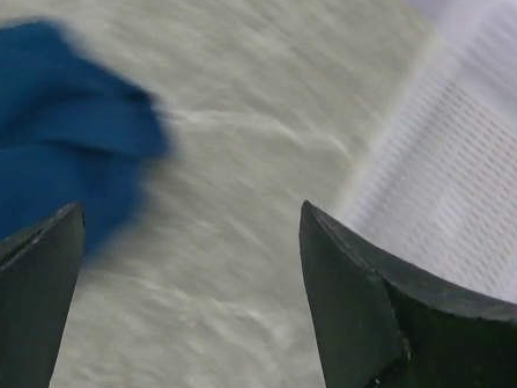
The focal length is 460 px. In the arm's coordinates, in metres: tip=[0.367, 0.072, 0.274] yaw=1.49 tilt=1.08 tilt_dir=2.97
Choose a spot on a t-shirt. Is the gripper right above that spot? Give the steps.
T-shirt: at (1, 162)
Spot straight below the gripper: (151, 237)
Gap right in the picture: about -0.104 m
Gap up in the picture: about 0.044 m
Picture right, in the arm's axes = (cos(yaw), sin(yaw)) = (cos(1.49), sin(1.49)) = (0.081, 0.997)
Picture up, in the arm's axes = (-sin(yaw), cos(yaw)) = (-0.997, 0.081)
Move = gap right * picture right + gap up * picture up = -0.104 * (0.081, 0.997) + 0.044 * (-0.997, 0.081) = (-0.052, -0.100) m
Target = tip + move = (0.367, 0.072) + (-0.052, -0.100) = (0.315, -0.028) m
Length of the move = sqrt((-0.052)^2 + (-0.100)^2) = 0.113 m
Lined up (within 0.02 m)? 0.113 >= 0.02, so no
